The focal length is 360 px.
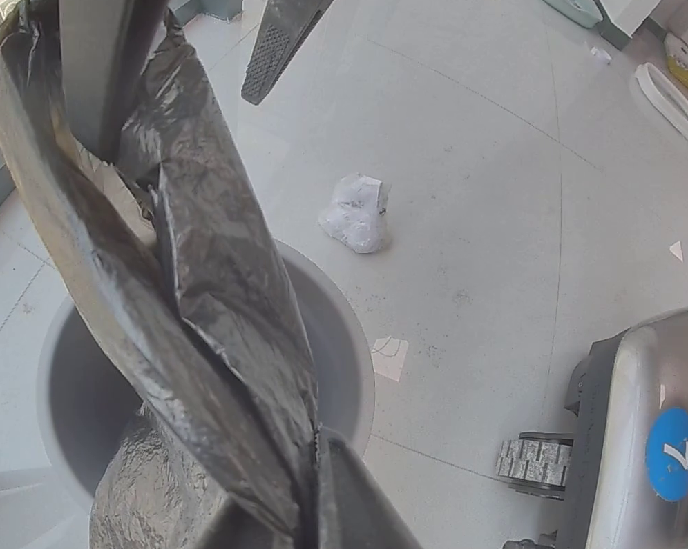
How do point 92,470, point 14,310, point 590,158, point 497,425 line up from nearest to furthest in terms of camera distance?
point 92,470 → point 14,310 → point 497,425 → point 590,158

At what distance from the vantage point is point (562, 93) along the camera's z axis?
3.089 feet

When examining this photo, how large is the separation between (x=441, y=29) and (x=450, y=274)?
29.95 inches

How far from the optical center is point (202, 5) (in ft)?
2.103

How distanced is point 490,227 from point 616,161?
2.056 feet

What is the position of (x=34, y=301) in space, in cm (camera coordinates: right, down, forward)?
(-41.6, 4.4, 38.0)

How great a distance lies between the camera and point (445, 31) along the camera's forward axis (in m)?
0.885

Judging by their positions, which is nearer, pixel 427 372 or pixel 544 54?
pixel 427 372

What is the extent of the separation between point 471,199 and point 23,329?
75.7cm

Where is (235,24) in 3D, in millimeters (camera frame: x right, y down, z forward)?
(-233, -567, 673)

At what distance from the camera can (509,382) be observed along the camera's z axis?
0.543 meters

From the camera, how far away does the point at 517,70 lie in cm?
90.9

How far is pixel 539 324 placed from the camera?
0.598 m

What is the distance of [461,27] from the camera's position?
921mm

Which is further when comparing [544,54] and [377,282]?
[544,54]

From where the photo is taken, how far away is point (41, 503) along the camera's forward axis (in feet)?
0.992

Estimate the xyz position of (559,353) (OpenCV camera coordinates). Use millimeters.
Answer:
(384, 142, 591)

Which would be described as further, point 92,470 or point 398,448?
point 398,448

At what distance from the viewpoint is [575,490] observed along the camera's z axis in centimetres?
33.3

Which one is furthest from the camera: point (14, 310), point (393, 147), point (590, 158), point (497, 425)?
point (590, 158)

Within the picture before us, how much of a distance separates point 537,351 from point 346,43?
75.4cm

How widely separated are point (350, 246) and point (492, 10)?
115.9cm

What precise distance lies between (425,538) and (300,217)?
1.623 feet
